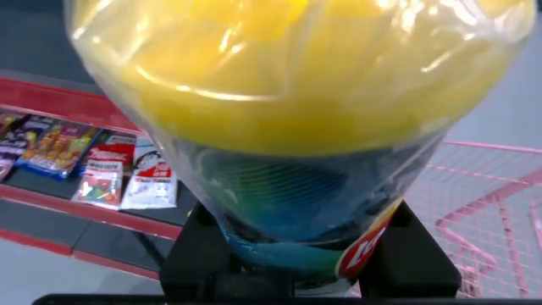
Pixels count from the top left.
more distant of the spot at (111,164) / the spot at (13,63) = spot at (111,164)
the spot at (117,275) vs the spot at (67,152) closest = spot at (67,152)
farther object (the spot at (55,219) | the spot at (78,168)) = spot at (55,219)
the spot at (102,194) distance from viewpoint (inches) = 26.9
the spot at (111,164) → the spot at (67,152) length (inches) = 5.7
line length the spot at (13,63) to the spot at (117,275) (inches) = 36.9
the spot at (102,194) to the spot at (55,219) straight line (inches) = 22.8
